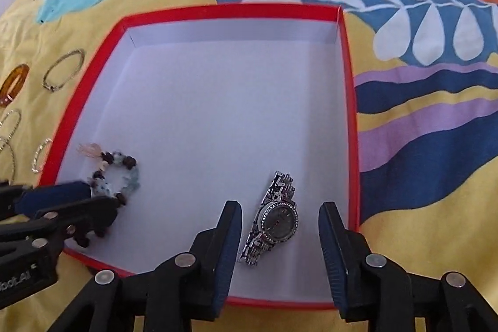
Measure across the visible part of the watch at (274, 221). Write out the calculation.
Actual size ≈ 2.4 cm
Edge pixels: (255, 214), (296, 230)
Size in the image = sqrt((296 - 255)^2 + (230 - 214)^2) = 44 px
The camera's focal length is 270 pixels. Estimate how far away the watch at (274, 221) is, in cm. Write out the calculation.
Depth = focal length * actual size / size in the image = 270 * 2.4 / 44 = 14.7 cm
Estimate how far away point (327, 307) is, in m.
0.103
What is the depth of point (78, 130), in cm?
17.3
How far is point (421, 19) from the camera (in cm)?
24.5
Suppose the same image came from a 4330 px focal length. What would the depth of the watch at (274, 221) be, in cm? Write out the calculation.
Depth = focal length * actual size / size in the image = 4330 * 2.4 / 44 = 236.2 cm
